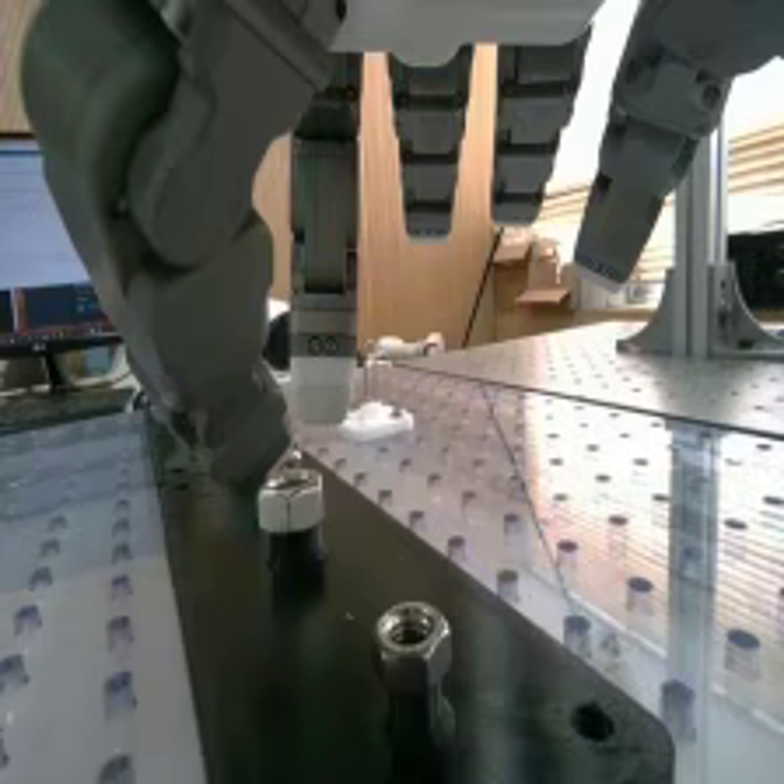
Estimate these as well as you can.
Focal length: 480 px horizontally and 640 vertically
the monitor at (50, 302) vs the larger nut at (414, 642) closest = The larger nut.
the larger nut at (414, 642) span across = 1.2 cm.
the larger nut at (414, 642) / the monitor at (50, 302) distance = 107.3 cm.
